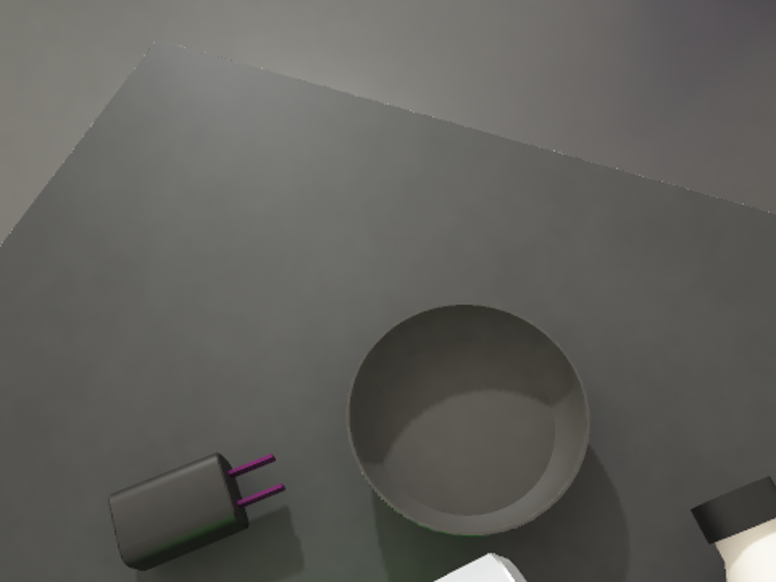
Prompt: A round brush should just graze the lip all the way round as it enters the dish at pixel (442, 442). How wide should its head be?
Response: 9.4 cm.

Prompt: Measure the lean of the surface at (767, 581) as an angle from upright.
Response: 46 degrees.

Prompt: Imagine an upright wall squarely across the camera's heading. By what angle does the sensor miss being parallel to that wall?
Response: 61 degrees.

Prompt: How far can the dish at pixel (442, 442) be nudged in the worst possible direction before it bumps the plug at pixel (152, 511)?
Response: 3.0 cm.

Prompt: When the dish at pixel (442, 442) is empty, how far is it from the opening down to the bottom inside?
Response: 1.8 cm.

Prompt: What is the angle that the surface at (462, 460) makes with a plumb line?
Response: 90 degrees.

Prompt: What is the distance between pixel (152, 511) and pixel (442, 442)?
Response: 11.4 cm.

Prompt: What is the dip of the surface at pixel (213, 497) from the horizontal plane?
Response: 0 degrees.

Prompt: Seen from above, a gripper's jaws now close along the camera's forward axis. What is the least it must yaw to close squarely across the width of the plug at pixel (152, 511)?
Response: 22 degrees.

